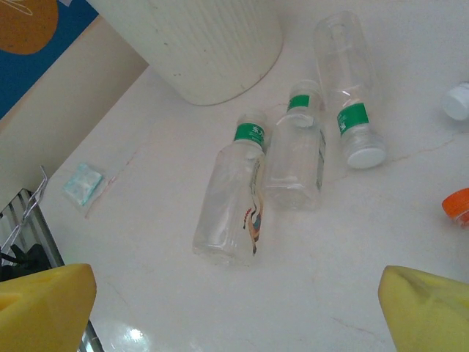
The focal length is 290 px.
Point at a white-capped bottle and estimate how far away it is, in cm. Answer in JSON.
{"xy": [229, 227], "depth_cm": 28.7}
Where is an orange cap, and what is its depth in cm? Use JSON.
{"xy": [455, 204], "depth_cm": 23.2}
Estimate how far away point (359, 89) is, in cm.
31.0
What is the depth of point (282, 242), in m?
0.323
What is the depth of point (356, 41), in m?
0.341
